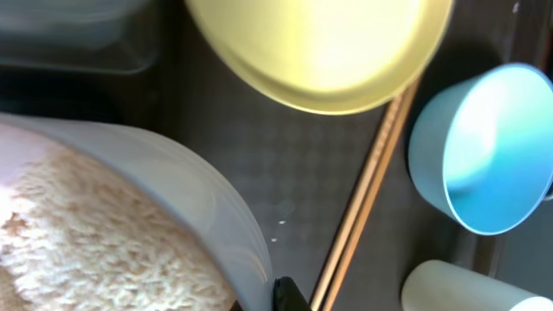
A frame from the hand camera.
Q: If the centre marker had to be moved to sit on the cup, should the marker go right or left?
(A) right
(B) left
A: (A) right
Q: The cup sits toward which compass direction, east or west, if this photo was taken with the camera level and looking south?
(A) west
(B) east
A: (A) west
